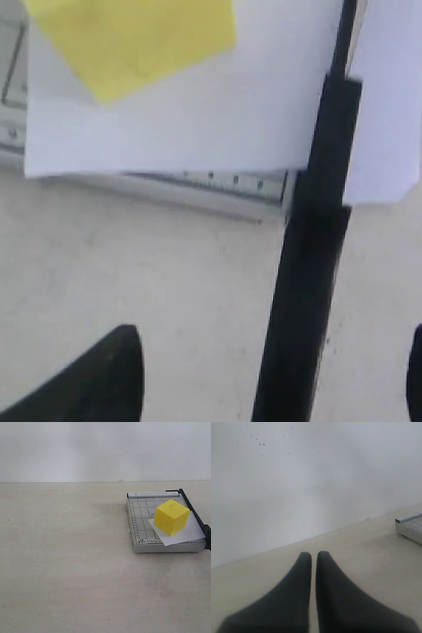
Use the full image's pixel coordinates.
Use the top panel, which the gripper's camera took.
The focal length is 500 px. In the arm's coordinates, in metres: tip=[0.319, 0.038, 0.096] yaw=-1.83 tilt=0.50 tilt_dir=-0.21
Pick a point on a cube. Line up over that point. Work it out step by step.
Cube: pixel (133, 42)
Spot straight below the gripper: (279, 330)
Error right in the image ≈ -0.054 m
Error up in the image ≈ 0.104 m
Image right, in the arm's axes = (cos(yaw), sin(yaw)) = (cos(-1.83), sin(-1.83)) = (-0.256, -0.967)
Image up, in the arm's axes = (-sin(yaw), cos(yaw)) = (0.967, -0.256)
Move = error right * image right + error up * image up = -0.054 * (-0.256, -0.967) + 0.104 * (0.967, -0.256) = (0.114, 0.026) m
Goal = tip + move = (0.319, 0.038) + (0.114, 0.026) = (0.433, 0.064) m
Distance to move = sqrt(0.114^2 + 0.026^2) = 0.117 m
Lined up before moving (within 0.02 m)? 0.117 >= 0.02, so no
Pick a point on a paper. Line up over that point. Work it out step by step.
Paper: pixel (211, 114)
Spot straight below the gripper: (279, 330)
Error right in the image ≈ -0.029 m
Error up in the image ≈ 0.087 m
Image right, in the arm's axes = (cos(yaw), sin(yaw)) = (cos(-1.83), sin(-1.83)) = (-0.256, -0.967)
Image up, in the arm's axes = (-sin(yaw), cos(yaw)) = (0.967, -0.256)
Move = error right * image right + error up * image up = -0.029 * (-0.256, -0.967) + 0.087 * (0.967, -0.256) = (0.092, 0.006) m
Goal = tip + move = (0.319, 0.038) + (0.092, 0.006) = (0.411, 0.044) m
Distance to move = sqrt(0.092^2 + 0.006^2) = 0.092 m
Lined up before moving (within 0.02 m)? 0.092 >= 0.02, so no
